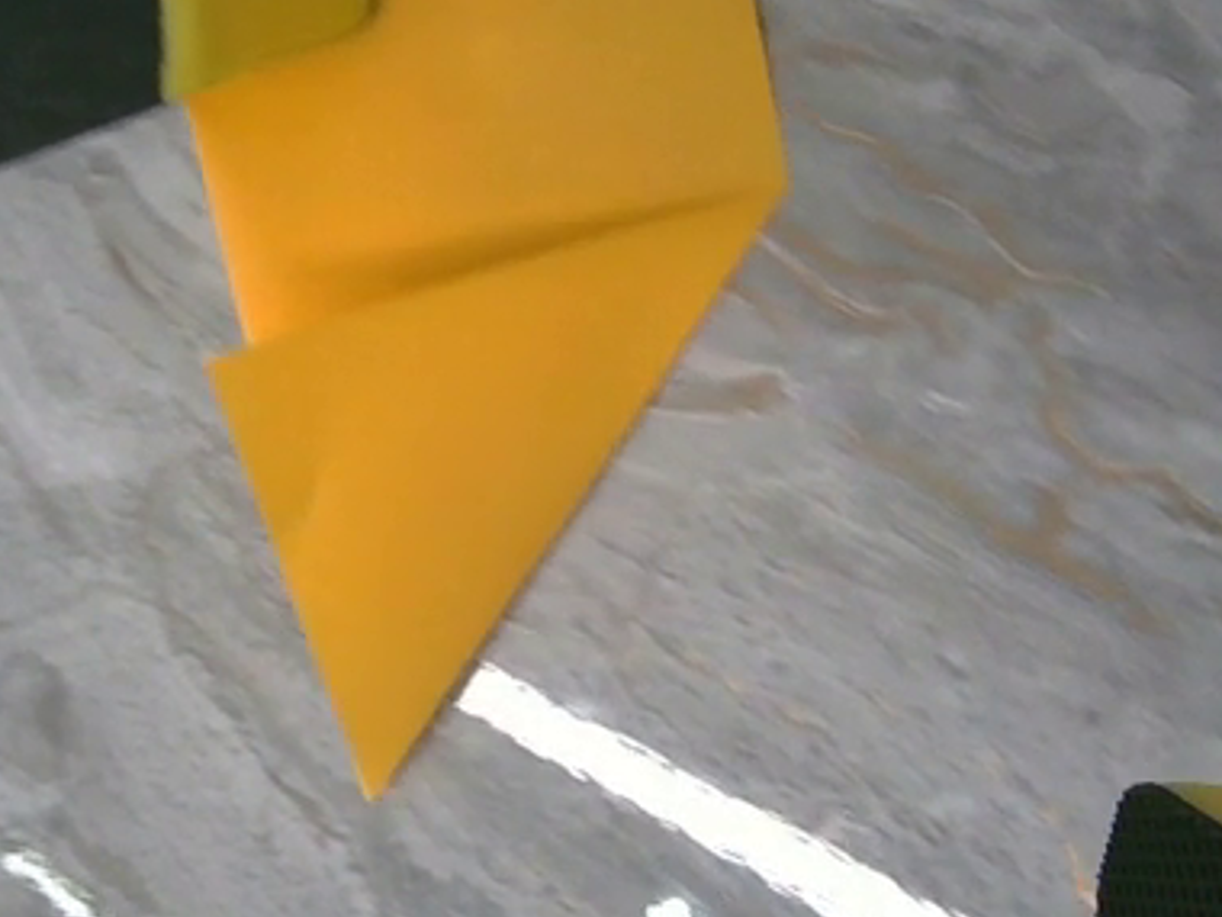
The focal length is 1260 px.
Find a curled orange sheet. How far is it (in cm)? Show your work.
Pixel: (496, 197)
Edge pixels: (224, 250), (776, 140)
Size in pixels = √((776 − 224)² + (250 − 140)²) = 563 px
Physical size ≈ 9.6 cm
Distance = focal length × physical size ÷ size in pixels = 1260 × 9.6 ÷ 563 = 21.5 cm
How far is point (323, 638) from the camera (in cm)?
22.1
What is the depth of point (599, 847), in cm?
21.2
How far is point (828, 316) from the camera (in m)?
0.192
